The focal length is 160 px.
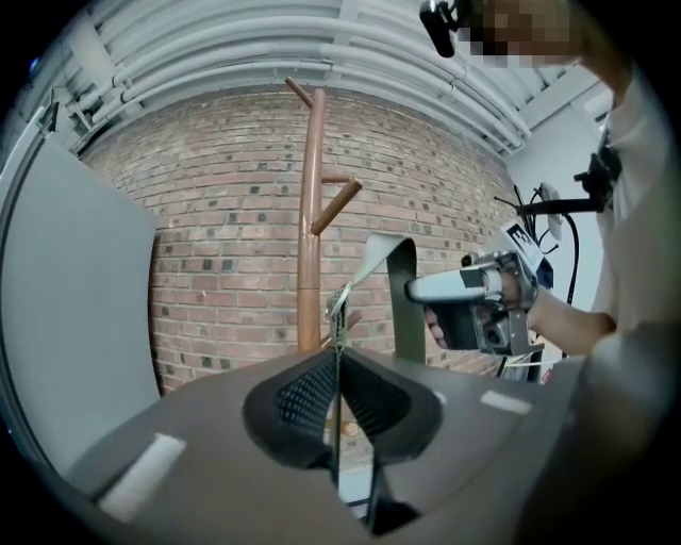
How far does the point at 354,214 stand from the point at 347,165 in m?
0.246

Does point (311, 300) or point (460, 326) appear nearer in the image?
point (460, 326)

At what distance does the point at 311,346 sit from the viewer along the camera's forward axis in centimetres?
19.9

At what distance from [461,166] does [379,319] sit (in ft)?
3.848

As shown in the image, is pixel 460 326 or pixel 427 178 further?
pixel 427 178

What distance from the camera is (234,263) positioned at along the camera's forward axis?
498 mm

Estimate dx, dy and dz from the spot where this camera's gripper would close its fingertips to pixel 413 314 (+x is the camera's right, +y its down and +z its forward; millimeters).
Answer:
(67, -9, 41)

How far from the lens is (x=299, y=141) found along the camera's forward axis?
23.78 inches

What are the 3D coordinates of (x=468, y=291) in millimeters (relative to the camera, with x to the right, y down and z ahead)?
(121, 19, 126)

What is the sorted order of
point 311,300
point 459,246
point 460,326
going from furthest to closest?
point 459,246, point 311,300, point 460,326

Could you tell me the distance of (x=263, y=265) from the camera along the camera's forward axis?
1.697 feet

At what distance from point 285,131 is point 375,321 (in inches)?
36.97

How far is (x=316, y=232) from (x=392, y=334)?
1.725 ft

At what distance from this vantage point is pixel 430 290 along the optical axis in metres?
0.139

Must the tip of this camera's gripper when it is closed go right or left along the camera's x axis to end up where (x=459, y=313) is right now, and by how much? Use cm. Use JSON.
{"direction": "right", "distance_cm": 12.4}

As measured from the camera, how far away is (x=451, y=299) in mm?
131

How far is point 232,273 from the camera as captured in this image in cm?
49.3

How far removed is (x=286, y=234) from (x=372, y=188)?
41.1cm

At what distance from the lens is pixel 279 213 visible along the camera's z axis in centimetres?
54.9

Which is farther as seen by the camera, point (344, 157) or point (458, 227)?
point (458, 227)

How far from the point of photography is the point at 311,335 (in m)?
0.201

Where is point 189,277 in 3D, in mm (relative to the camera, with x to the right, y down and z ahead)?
(-541, 22, 456)

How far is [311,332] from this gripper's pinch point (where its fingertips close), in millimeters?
105

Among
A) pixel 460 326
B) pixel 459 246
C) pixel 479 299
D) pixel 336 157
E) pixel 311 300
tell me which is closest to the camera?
pixel 479 299

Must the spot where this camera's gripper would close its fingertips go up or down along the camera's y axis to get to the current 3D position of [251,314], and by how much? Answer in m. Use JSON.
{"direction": "down", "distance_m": 0.093}

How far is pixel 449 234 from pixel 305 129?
2.888 feet

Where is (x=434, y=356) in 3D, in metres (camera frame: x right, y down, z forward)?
(0.424, 0.379, 0.605)
